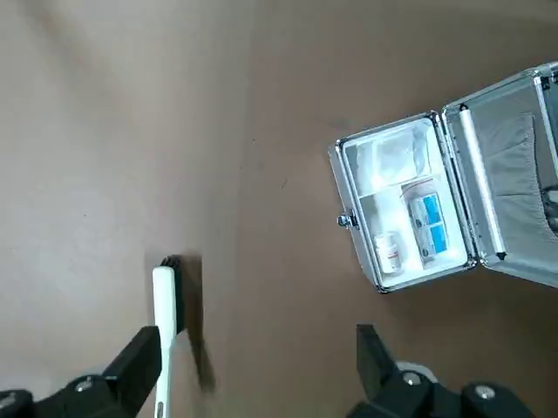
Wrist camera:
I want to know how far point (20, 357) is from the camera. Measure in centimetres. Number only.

66.5

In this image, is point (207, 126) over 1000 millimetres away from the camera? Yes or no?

no

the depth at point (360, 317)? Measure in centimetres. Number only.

64.2

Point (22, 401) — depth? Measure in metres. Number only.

0.093

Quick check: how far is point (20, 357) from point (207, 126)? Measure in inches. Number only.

23.1

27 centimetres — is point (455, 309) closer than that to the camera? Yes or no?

no

